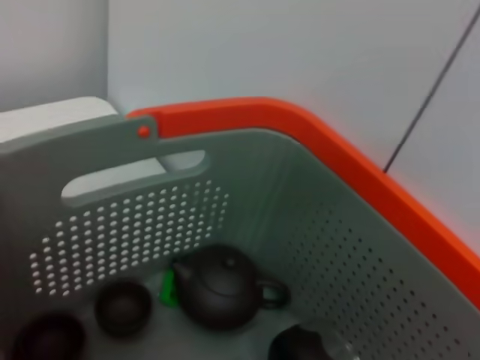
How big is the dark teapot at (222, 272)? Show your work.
Physical size ~ 7.7 cm
Opposite edges: (209, 246), (246, 322)
Apparent size = sqrt((246 - 209)**2 + (322 - 246)**2) = 85 px
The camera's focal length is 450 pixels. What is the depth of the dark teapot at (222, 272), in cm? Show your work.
Depth = focal length * physical size / apparent size = 450 * 7.7 / 85 = 40.8 cm
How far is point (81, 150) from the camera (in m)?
0.28
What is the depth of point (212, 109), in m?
0.33
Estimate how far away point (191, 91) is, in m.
0.46
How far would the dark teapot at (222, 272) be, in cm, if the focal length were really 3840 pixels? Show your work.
Depth = focal length * physical size / apparent size = 3840 * 7.7 / 85 = 347.9 cm
